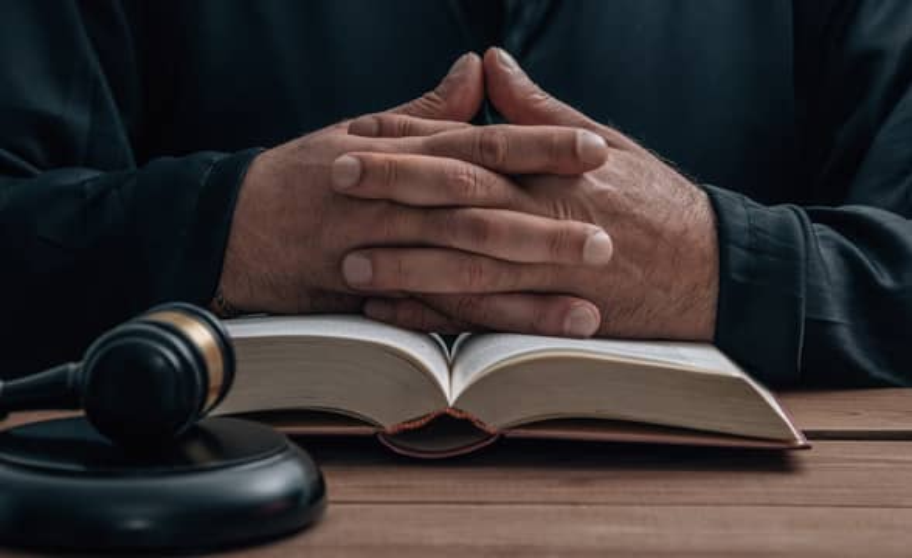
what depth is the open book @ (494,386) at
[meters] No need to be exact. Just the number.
0.74
